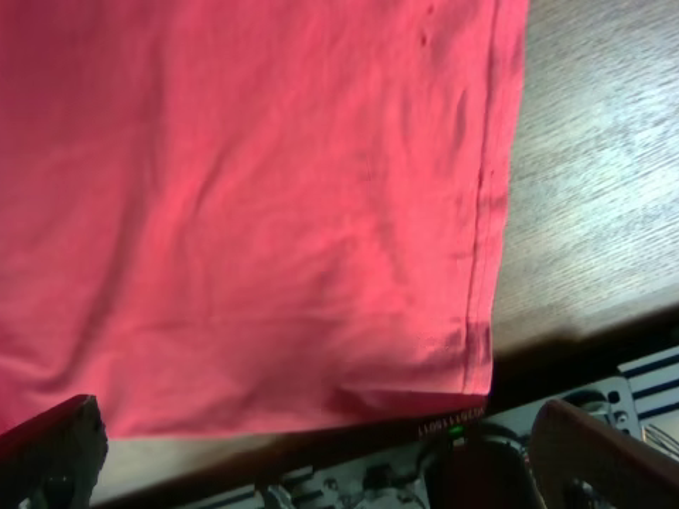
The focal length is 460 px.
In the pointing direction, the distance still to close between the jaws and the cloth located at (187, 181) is 0.154 m.
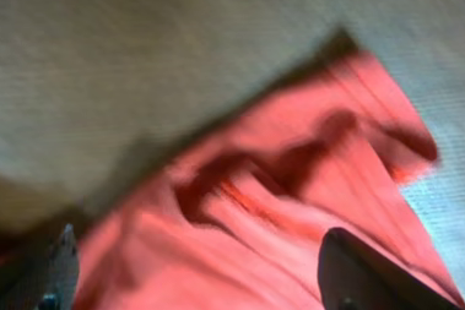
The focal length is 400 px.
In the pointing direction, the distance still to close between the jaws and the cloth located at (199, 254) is 0.045 m.
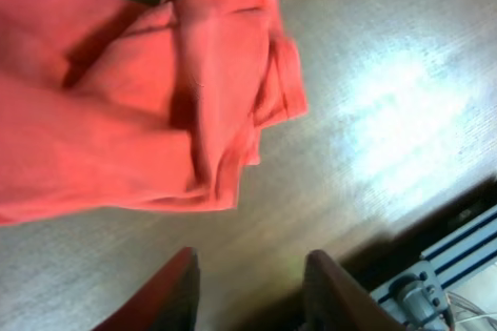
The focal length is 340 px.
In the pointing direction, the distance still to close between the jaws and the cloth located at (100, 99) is 0.109 m.
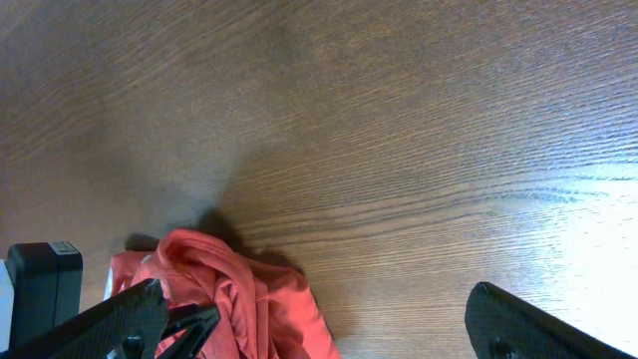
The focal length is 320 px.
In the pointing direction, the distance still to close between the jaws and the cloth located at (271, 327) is 0.140 m.
